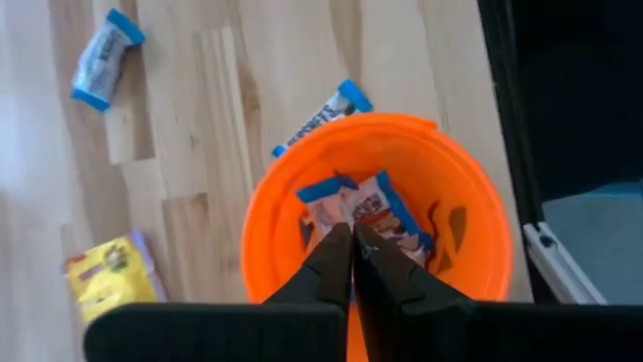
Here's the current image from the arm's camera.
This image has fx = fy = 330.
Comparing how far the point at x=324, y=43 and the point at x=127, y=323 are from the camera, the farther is the point at x=324, y=43.
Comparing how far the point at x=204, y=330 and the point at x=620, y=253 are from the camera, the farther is the point at x=620, y=253.
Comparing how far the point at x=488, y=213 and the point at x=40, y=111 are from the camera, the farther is the point at x=40, y=111.
